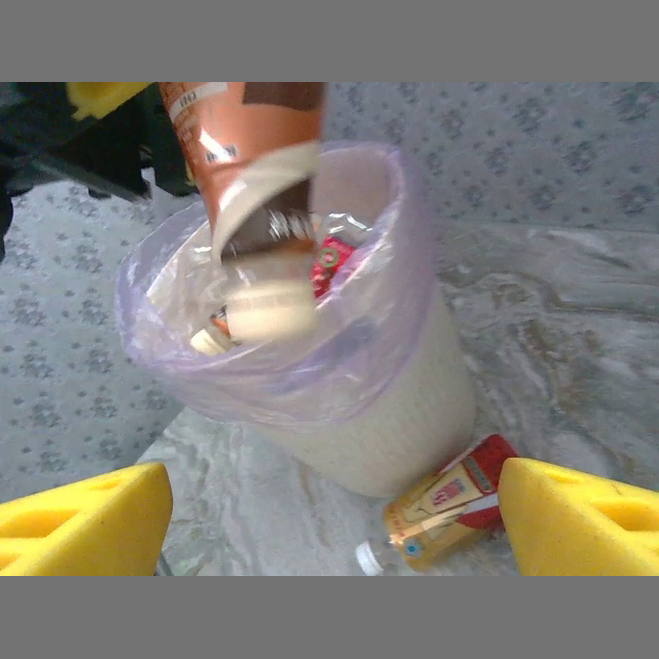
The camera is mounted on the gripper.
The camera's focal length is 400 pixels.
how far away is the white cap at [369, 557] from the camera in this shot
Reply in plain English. The white cap at [369, 557] has a depth from the camera of 38 cm.
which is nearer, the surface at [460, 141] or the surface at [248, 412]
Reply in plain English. Looking at the surface at [460, 141] and the surface at [248, 412], what sits nearer the lens is the surface at [248, 412].
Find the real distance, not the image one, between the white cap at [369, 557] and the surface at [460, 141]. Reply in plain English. The distance of the white cap at [369, 557] from the surface at [460, 141] is about 58 cm.
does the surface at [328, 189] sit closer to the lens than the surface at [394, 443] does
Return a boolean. False
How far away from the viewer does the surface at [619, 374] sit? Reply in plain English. The surface at [619, 374] has a depth from the camera of 42 cm.
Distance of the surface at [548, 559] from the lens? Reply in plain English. The depth of the surface at [548, 559] is 7 cm.
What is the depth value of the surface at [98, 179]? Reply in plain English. The camera is separated from the surface at [98, 179] by 15 cm.
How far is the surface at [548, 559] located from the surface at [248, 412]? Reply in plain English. Taking depth into account, the surface at [548, 559] and the surface at [248, 412] are 22 cm apart.
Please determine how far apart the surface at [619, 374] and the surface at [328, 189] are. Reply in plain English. A string stretched from the surface at [619, 374] to the surface at [328, 189] would measure 36 cm.
